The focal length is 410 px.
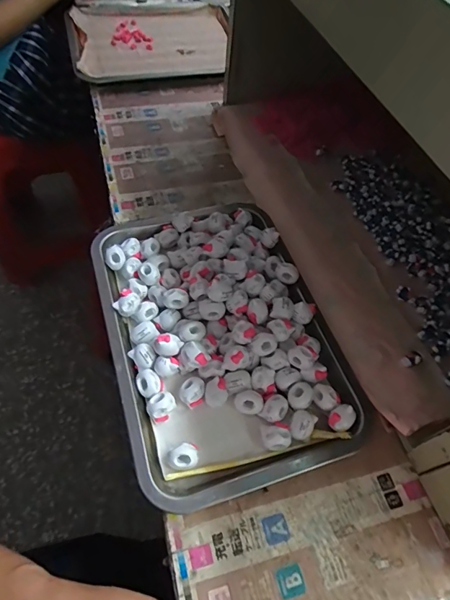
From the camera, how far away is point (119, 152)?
59.7cm

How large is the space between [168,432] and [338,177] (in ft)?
1.30

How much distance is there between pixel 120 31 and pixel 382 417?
0.86 metres

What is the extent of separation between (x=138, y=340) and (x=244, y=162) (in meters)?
0.33

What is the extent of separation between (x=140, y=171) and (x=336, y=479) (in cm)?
45.0

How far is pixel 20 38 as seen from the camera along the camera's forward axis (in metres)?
0.86

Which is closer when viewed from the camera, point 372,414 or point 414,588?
point 414,588

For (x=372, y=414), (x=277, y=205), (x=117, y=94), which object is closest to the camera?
(x=372, y=414)

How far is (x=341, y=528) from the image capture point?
1.087ft

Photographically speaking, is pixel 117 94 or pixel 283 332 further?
pixel 117 94

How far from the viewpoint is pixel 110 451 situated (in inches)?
40.02

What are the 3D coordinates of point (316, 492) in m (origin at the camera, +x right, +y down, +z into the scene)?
(0.078, 0.163, 0.345)

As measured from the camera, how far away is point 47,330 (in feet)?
3.97

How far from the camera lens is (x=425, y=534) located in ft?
1.10

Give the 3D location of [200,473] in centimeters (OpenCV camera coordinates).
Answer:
(-2.0, 14.6, 34.1)

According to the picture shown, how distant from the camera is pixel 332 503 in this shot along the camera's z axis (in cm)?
34.1

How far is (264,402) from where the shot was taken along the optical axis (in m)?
0.37

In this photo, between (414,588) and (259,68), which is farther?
(259,68)

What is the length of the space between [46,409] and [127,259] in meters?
0.79

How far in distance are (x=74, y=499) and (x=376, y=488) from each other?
32.64 inches

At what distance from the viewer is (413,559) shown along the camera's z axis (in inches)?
12.75

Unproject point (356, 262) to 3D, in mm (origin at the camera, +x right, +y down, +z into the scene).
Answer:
(155, -45, 478)

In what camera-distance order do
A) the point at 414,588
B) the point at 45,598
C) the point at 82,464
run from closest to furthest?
the point at 45,598 → the point at 414,588 → the point at 82,464
